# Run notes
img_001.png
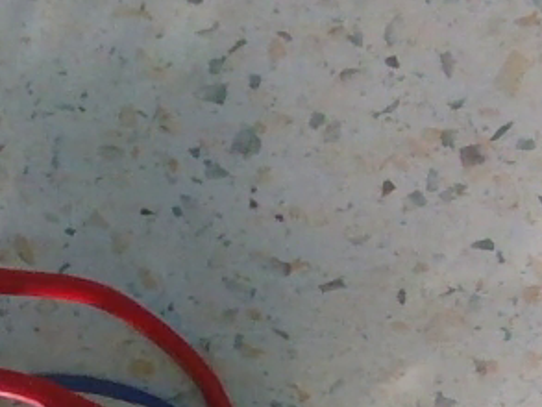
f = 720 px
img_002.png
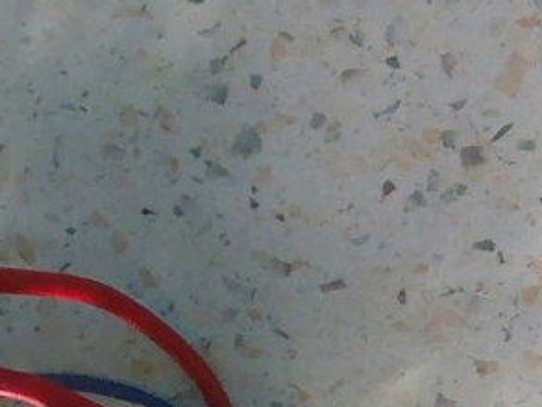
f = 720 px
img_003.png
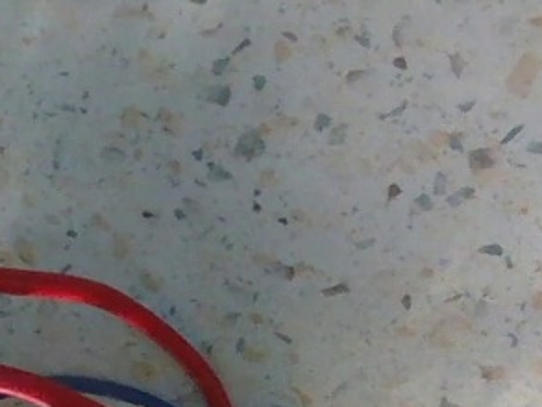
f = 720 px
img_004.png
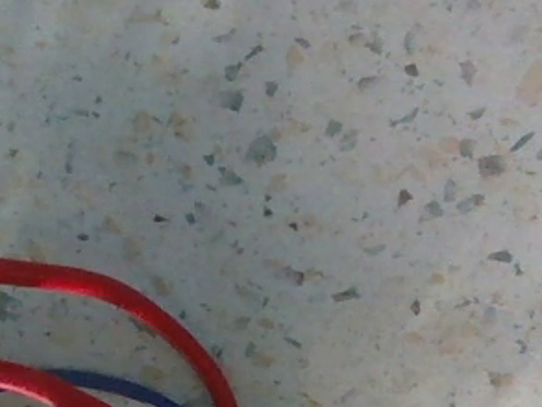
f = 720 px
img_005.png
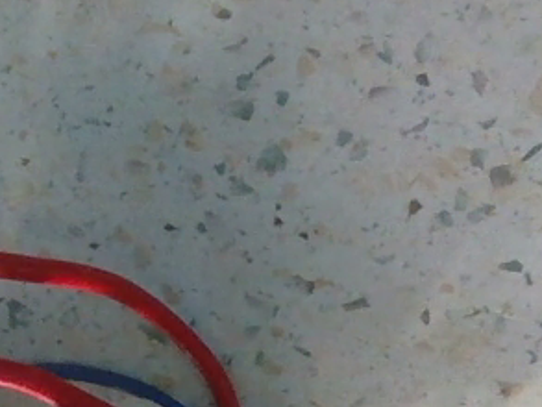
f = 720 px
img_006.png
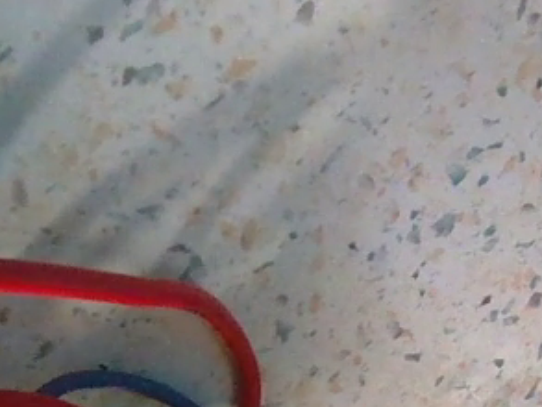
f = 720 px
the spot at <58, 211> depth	0.067 m.
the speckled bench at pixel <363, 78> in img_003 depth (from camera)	0.090 m.
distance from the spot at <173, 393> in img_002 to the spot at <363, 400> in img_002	0.025 m.
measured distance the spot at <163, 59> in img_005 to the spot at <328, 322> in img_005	0.038 m.
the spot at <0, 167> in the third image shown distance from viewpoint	0.084 m.
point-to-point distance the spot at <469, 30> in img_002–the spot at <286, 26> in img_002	0.023 m.
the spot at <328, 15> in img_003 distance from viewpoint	0.088 m.
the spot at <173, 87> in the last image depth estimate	0.068 m.
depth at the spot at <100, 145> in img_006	0.066 m.
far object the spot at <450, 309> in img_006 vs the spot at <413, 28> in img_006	The spot at <450, 309> in img_006.
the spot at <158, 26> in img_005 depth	0.086 m.
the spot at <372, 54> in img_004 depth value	0.090 m.
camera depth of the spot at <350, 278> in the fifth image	0.092 m.
